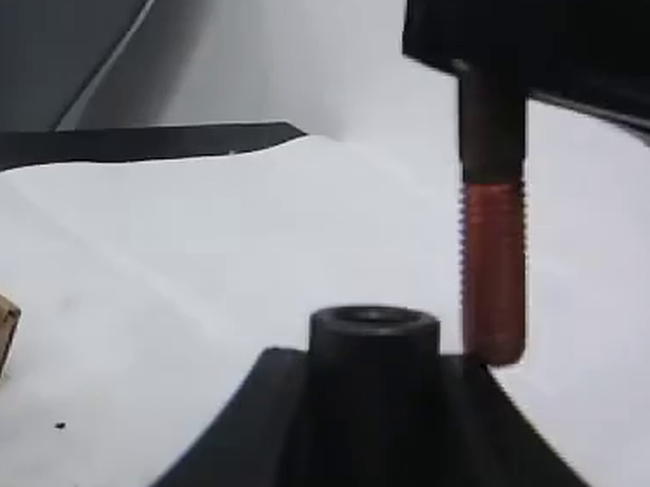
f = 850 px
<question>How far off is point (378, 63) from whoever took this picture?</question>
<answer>~84.9 cm</answer>
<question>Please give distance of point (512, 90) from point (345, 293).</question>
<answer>~47.2 cm</answer>
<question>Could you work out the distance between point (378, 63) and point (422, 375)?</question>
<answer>~77.0 cm</answer>
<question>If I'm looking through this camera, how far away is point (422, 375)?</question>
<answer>~10.6 cm</answer>
